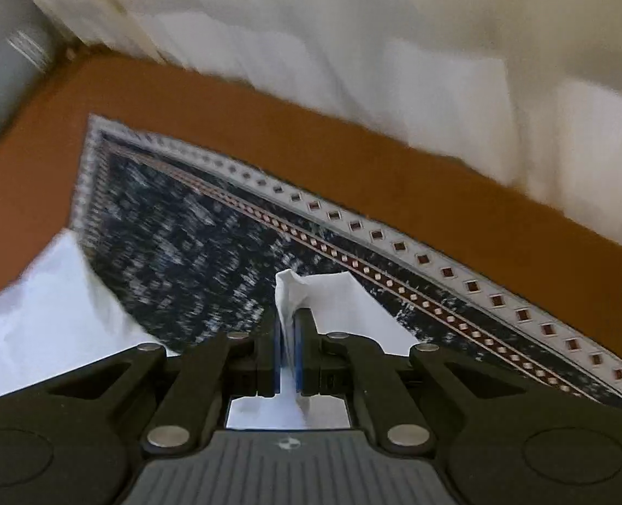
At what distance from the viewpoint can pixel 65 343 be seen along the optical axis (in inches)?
12.29

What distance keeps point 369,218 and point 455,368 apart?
251 mm

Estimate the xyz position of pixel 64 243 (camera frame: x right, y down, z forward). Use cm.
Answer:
(-24.3, -0.6, 35.6)

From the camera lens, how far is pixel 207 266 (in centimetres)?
34.6

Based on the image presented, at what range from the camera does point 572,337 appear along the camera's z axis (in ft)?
0.757

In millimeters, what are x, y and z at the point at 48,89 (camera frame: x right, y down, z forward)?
(-576, -353, 718)

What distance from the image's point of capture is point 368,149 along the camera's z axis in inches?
14.35

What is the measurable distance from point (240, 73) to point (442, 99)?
285 mm

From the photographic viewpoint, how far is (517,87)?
0.788ft

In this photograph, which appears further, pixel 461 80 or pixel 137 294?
pixel 137 294

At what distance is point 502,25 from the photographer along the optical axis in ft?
0.685

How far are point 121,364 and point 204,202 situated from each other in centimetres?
32.3

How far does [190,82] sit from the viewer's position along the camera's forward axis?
518mm

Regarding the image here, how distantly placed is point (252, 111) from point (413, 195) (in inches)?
8.56

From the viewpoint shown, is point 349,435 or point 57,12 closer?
point 349,435

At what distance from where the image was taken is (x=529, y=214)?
0.287 metres

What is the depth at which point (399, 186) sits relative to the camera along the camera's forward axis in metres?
0.334

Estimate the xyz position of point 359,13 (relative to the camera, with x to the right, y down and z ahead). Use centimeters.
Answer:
(4.0, -18.2, 27.7)

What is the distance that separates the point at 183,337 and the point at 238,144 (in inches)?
8.22

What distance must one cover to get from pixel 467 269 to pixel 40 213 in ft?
1.716

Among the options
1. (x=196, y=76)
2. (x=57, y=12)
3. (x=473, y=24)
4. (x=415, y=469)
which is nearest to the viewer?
(x=415, y=469)

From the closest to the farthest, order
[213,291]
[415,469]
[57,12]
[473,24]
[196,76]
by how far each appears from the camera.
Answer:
[415,469], [473,24], [213,291], [196,76], [57,12]
